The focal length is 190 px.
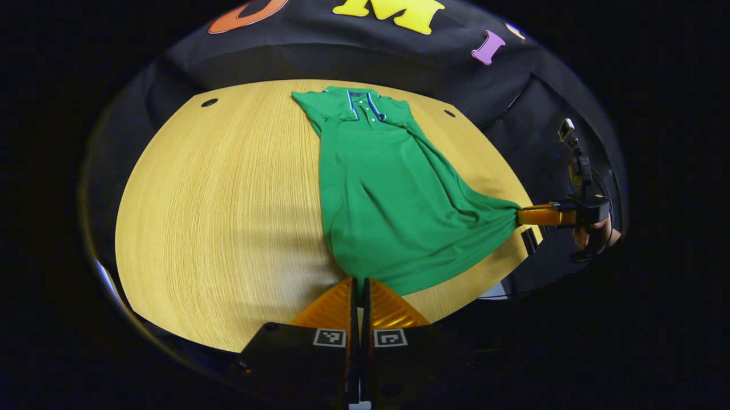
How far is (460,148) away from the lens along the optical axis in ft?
1.393

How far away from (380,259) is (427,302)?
92mm

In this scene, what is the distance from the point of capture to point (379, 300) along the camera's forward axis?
0.108m

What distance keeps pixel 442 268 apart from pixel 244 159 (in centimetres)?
34.5

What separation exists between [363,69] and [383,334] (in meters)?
0.724

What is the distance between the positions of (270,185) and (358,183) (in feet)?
0.412

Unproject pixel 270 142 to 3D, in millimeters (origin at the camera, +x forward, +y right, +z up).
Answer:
(268, -163, 122)

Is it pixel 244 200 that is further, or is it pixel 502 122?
pixel 502 122

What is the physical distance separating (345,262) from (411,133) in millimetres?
343

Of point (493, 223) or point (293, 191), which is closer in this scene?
point (293, 191)

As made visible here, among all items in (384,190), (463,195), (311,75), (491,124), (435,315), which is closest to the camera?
(435,315)

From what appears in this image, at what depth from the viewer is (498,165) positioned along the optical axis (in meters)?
0.457

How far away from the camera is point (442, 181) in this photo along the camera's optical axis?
313mm

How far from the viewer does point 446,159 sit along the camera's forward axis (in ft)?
1.121

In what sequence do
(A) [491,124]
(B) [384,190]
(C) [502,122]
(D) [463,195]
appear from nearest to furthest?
(B) [384,190]
(D) [463,195]
(C) [502,122]
(A) [491,124]

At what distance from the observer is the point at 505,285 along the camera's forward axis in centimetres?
101.1

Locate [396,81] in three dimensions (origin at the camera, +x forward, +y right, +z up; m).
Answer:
(0.540, 0.120, 0.535)

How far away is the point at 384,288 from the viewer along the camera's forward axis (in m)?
0.126

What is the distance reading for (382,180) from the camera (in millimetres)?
280

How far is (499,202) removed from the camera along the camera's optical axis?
0.305 metres

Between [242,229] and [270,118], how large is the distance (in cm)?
27.5

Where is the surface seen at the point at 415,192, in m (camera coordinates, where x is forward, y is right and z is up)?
(0.283, 0.080, 0.023)

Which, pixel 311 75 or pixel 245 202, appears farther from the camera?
pixel 311 75
